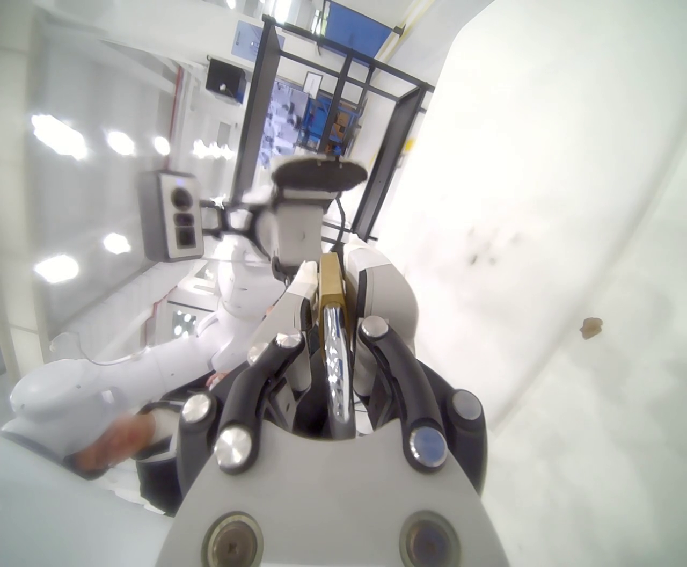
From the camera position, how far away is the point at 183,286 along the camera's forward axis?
5.33m

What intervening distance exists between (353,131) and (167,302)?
15.806ft

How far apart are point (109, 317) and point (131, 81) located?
3914mm

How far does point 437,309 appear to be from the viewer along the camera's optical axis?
29.8 centimetres

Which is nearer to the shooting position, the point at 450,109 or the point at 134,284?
the point at 450,109

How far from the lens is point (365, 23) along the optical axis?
12.457ft

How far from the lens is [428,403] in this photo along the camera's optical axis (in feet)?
0.21

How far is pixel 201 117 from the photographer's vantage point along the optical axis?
476.7 centimetres

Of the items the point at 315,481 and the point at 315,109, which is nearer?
the point at 315,481

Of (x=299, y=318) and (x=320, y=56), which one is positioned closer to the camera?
(x=299, y=318)

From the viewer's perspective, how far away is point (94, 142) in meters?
3.60

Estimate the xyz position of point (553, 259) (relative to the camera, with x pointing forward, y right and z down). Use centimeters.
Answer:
(18.0, 15.2, -0.9)

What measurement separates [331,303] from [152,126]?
6.10 metres

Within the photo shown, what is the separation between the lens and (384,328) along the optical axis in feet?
0.29

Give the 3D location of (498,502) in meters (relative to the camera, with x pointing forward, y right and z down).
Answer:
(0.169, 0.111, 0.163)

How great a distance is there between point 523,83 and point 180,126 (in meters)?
6.09

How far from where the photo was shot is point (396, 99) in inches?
54.94

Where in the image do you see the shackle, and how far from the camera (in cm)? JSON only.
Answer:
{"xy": [339, 364], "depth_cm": 9.4}
